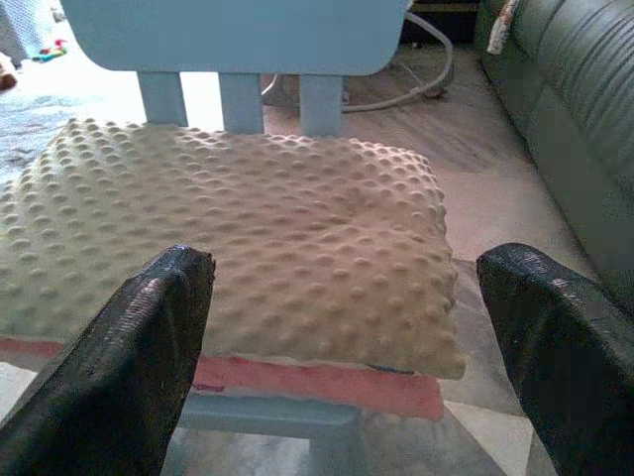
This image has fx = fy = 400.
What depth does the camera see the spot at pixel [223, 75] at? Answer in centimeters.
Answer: 44cm
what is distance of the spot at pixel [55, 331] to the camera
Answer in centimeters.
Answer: 29cm
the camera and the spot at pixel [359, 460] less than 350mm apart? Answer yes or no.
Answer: No
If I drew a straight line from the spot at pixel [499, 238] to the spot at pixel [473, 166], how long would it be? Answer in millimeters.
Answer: 275mm
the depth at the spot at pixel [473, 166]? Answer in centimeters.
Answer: 109cm
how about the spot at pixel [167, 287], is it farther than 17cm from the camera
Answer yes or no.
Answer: No
